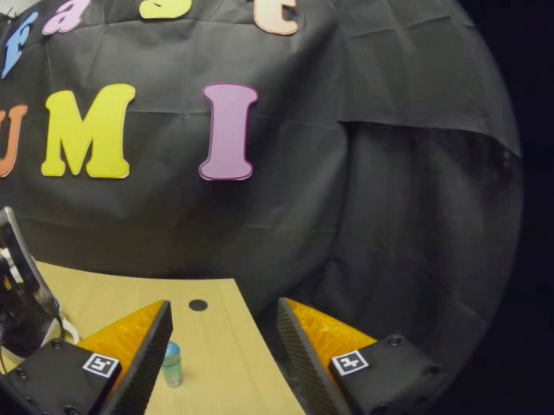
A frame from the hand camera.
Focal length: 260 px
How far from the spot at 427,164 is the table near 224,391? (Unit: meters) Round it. 0.84 m
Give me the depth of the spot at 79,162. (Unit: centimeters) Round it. 59 cm
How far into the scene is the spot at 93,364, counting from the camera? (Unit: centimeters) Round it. 5 cm
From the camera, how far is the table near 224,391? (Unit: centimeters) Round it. 38 cm
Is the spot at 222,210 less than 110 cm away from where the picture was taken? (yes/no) yes
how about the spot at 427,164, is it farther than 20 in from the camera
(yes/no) yes
